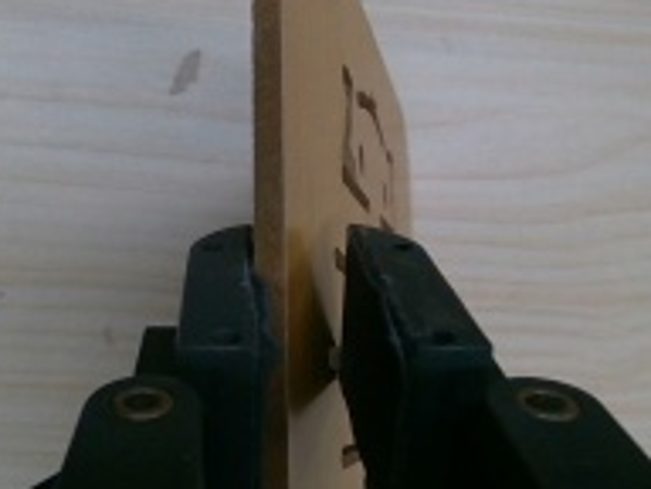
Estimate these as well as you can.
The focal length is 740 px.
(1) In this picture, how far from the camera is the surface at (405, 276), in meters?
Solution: 0.094 m from the camera.
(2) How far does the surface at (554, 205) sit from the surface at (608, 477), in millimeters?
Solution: Straight line: 185 mm.
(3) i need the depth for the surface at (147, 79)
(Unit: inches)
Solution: Maybe 8.4 in.
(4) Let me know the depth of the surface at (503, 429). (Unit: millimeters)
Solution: Roughly 72 mm from the viewpoint.
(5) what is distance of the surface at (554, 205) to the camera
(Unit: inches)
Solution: The camera is 9.5 in from the surface at (554, 205).
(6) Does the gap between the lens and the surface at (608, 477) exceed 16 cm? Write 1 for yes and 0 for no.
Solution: 0
